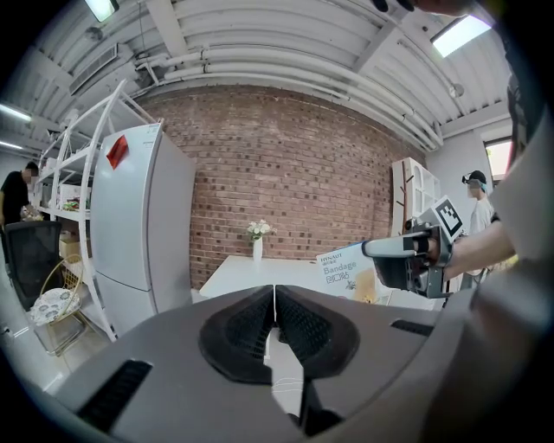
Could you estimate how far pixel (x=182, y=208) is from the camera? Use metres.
About 0.848 m

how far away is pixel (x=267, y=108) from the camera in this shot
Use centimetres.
About 110.5 cm

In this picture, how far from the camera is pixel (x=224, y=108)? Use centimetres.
About 104.9 cm

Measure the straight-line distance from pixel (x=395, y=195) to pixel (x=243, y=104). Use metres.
About 2.040 m

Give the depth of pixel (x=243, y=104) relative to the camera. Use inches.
About 42.2 in

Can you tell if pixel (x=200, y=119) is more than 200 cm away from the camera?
Nope

